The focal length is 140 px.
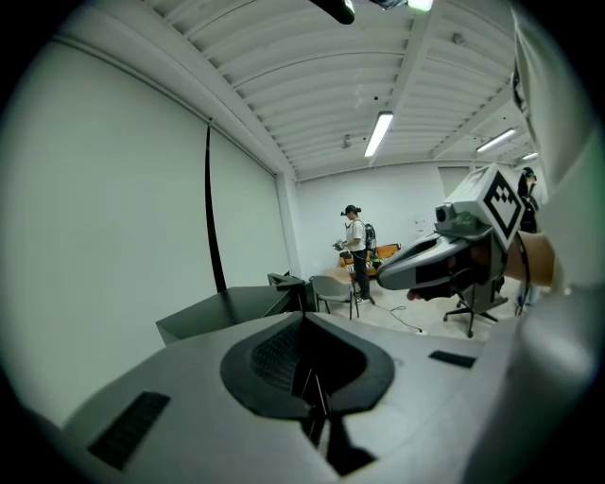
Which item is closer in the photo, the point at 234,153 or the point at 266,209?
the point at 234,153

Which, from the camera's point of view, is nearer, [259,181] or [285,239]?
[259,181]

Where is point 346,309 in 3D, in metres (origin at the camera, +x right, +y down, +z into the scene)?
(0.709, 1.100, 2.127)

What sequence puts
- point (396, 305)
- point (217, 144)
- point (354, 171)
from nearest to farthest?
point (217, 144) → point (396, 305) → point (354, 171)

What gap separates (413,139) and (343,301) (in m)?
3.74

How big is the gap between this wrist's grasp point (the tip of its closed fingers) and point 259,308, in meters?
0.33

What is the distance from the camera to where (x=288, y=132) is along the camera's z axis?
2.03 m

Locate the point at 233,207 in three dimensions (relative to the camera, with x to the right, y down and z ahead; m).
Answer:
(-0.759, -0.375, 1.442)

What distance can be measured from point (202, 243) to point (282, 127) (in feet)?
6.75

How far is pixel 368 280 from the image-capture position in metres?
2.23

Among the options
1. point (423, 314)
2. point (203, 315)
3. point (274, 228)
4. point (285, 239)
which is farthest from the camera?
point (285, 239)

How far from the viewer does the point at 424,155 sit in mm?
2937

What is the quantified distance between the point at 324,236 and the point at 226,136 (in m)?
3.01

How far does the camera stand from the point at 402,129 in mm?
2047

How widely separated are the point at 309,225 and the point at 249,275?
249.8cm

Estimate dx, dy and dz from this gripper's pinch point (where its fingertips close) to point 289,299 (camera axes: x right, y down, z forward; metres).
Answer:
(-0.054, 0.151, 0.375)

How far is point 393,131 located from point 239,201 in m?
3.13

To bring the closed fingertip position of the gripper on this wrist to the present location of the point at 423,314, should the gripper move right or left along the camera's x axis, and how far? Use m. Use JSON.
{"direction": "right", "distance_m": 1.608}

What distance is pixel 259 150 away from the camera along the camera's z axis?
1.91 m

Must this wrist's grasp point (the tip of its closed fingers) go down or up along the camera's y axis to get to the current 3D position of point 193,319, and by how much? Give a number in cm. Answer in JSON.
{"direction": "down", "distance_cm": 18.1}

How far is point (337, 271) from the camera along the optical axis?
9.107 feet

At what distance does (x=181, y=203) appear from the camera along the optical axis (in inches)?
33.53

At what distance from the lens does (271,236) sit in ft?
7.60

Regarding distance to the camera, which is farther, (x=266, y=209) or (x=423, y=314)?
(x=266, y=209)

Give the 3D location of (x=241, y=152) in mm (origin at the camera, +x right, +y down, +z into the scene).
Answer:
(-847, -1240, 1702)

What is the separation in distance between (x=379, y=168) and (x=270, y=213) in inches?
124.80

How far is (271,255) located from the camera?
2205mm
